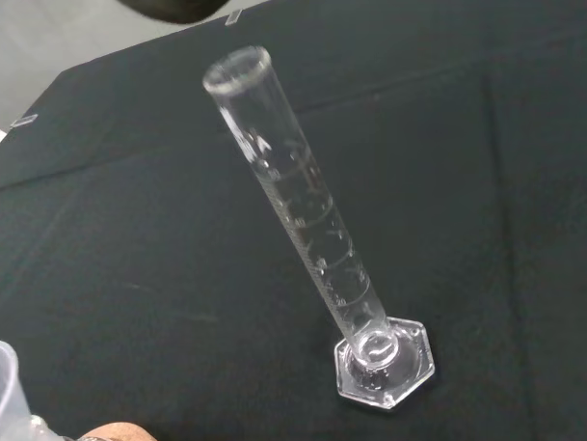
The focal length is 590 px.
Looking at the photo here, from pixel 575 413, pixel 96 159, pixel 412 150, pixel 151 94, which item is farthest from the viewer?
pixel 151 94

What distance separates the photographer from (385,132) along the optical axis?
1.678ft

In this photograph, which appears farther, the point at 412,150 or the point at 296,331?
the point at 412,150

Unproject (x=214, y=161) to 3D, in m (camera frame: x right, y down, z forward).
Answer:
(-0.079, -0.059, 0.591)

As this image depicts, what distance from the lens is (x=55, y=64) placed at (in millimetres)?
1167

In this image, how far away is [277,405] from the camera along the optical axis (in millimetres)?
353

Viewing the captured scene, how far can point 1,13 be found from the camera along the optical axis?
112.9 centimetres

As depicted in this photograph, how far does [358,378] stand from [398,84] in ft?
1.04

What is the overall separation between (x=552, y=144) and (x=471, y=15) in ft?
0.77

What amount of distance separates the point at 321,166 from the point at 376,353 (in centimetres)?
22.0

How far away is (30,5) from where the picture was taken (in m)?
1.11

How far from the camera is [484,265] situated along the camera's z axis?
36.7 centimetres

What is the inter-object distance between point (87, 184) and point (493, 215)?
1.489ft

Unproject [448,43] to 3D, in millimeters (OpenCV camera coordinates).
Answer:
(151, -172, 577)

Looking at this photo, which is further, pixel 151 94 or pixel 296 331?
pixel 151 94

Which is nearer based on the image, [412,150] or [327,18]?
[412,150]

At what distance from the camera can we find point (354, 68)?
616 mm

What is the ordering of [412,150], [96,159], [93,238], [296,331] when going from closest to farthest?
[296,331] < [412,150] < [93,238] < [96,159]

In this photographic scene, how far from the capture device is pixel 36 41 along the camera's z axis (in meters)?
1.15

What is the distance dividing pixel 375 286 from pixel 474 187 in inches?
4.12

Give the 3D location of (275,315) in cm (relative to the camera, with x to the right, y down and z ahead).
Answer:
(-1.3, 6.5, 40.6)

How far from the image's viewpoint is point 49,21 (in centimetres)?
111.9

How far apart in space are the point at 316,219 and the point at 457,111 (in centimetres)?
27.2
